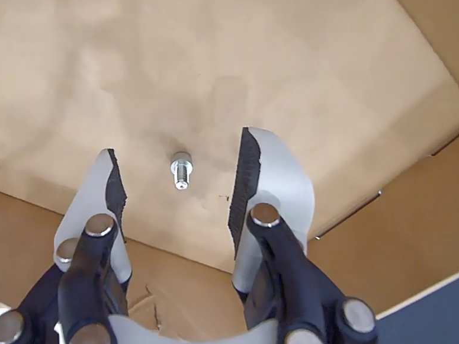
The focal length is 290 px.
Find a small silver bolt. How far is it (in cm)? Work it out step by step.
Pixel: (179, 172)
Edge pixels: (181, 151), (181, 189)
Span in pixels = 189 - 151 = 38 px
Real span ≈ 2.1 cm
Distance = focal length · real span / span in pixels = 290 · 2.1 / 38 = 16.0 cm
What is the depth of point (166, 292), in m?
0.19
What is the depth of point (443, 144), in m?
0.17
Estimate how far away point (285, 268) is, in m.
0.07
